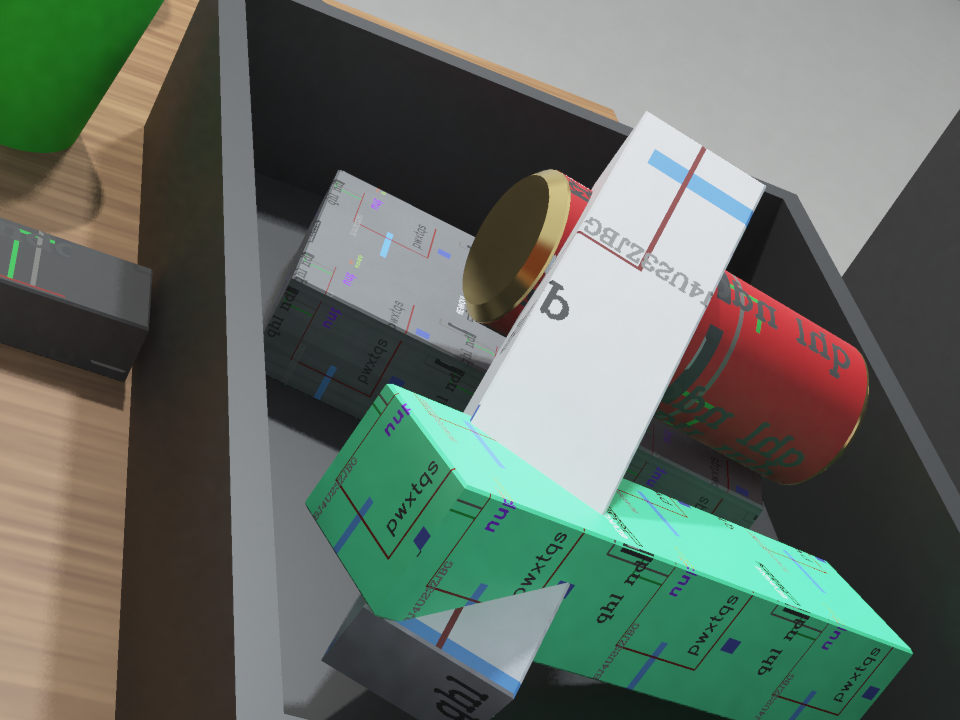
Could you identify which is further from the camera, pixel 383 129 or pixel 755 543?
pixel 383 129

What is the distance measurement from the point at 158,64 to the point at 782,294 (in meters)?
0.27

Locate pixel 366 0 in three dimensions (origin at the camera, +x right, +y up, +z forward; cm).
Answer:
(-17.4, 55.2, 270.0)

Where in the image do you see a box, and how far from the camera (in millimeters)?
[623,567], 450 millimeters

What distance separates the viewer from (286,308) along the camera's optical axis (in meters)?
0.56

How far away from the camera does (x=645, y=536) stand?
18.24 inches

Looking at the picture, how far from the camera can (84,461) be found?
50.6 centimetres

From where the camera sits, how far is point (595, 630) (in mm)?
459

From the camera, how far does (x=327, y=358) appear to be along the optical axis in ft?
1.88

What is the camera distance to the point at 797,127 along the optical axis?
3211 millimetres

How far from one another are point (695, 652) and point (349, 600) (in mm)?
101

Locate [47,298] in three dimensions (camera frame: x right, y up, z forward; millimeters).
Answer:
(-129, 18, 523)

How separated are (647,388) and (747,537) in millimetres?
76

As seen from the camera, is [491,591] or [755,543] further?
[755,543]

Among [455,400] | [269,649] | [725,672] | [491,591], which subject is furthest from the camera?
[455,400]

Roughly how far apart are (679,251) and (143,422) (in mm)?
163

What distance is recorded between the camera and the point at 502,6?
2974 mm

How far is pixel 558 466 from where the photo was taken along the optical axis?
0.46m
